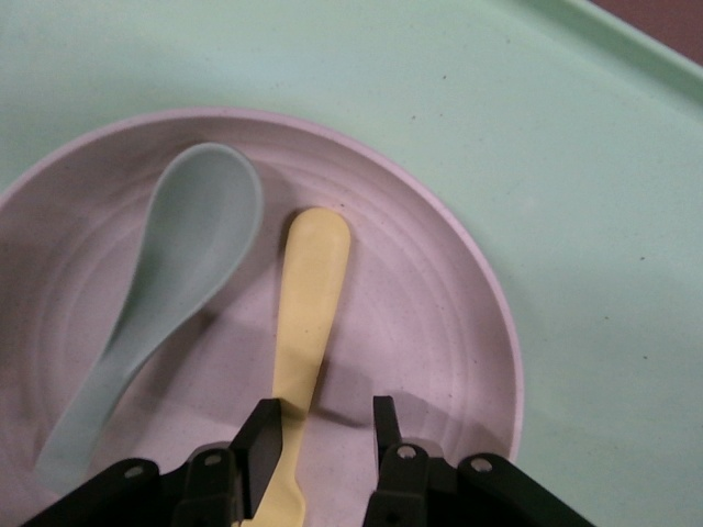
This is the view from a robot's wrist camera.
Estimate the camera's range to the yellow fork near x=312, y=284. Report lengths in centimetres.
15.0 cm
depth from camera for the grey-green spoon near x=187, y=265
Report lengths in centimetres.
14.9 cm
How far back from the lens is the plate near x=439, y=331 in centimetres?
16.2 cm
